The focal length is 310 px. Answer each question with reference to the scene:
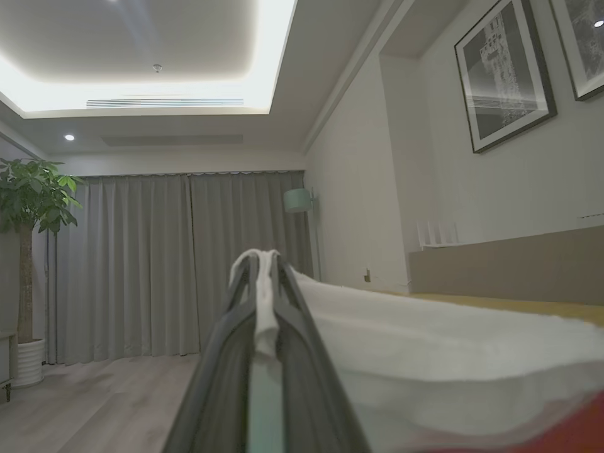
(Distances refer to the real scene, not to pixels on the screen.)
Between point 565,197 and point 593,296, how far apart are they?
0.48 meters

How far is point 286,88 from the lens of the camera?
2.67 metres

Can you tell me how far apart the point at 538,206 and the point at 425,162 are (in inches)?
27.72

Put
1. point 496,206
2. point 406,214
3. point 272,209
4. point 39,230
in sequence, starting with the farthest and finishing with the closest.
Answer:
point 272,209 > point 39,230 > point 406,214 > point 496,206

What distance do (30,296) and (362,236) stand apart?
282.2cm

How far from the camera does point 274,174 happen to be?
147.17 inches

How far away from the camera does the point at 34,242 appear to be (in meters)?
2.76

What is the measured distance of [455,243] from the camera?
181.7 centimetres

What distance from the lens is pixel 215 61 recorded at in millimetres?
2424

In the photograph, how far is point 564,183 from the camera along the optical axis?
1286mm

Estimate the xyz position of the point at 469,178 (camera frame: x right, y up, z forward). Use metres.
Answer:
(0.876, 0.249, 1.749)

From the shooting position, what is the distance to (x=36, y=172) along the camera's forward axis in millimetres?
2368

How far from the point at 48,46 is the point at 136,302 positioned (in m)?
2.41

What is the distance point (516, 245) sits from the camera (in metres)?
1.19

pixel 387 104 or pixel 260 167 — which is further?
pixel 260 167

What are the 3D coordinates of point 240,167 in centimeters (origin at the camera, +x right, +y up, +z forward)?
(-72.9, 69.1, 358.4)

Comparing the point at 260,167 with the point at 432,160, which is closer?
the point at 432,160

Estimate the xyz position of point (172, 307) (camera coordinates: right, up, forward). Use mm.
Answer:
(-1402, -877, 3148)

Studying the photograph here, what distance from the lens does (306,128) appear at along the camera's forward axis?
331.9cm

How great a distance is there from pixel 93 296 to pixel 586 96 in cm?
389.3

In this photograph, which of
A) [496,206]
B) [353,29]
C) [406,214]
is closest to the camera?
[496,206]

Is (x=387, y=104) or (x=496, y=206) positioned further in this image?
(x=387, y=104)

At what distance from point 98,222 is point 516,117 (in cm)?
361.4
